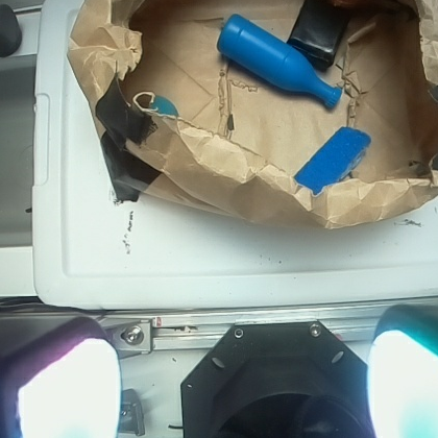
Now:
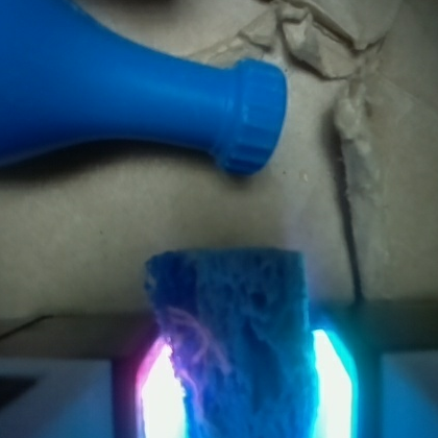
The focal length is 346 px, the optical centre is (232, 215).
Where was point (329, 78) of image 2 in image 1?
[352, 97]
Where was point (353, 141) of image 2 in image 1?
[351, 106]
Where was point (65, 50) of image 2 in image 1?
[311, 77]
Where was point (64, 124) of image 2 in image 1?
[305, 87]
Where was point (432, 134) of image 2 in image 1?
[372, 114]
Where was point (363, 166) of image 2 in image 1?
[351, 111]
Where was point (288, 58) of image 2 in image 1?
[344, 91]
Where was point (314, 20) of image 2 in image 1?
[352, 85]
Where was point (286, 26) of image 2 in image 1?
[346, 85]
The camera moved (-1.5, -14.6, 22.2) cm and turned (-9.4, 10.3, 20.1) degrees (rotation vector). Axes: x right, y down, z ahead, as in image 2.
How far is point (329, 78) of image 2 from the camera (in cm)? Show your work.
Match in image 1: (352, 97)
Lens distortion: small
Corrected for the turn = (352, 97) rotated by (9.4, -10.3, -20.1) degrees = (234, 10)
Shift in x = 234 − 329 = -95 px
Pixels from centre = 234 − 232 = 2 px
Depth = (focal length × move right − pixels from centre × move ahead) ÷ shift = (346 × (-1.5) − 2 × 22.2) ÷ (-95) = (-519 − 44.4) ÷ (-95) = -563.4 ÷ (-95) = 5.9 cm
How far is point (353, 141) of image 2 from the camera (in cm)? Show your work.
Match in image 1: (351, 106)
Lens distortion: small
Corrected for the turn = (351, 106) rotated by (9.4, -10.3, -20.1) degrees = (236, 20)
Shift in y = 20 − 141 = -121 px
Pixels from centre = 20 − 215 = -195 px
Depth = (focal length × move down − pixels from centre × move ahead) ÷ shift = (346 × (-14.6) − (-195) × 22.2) ÷ (-121) = (-5051.6 − (-4329)) ÷ (-121) = -722.6 ÷ (-121) = 6.0 cm
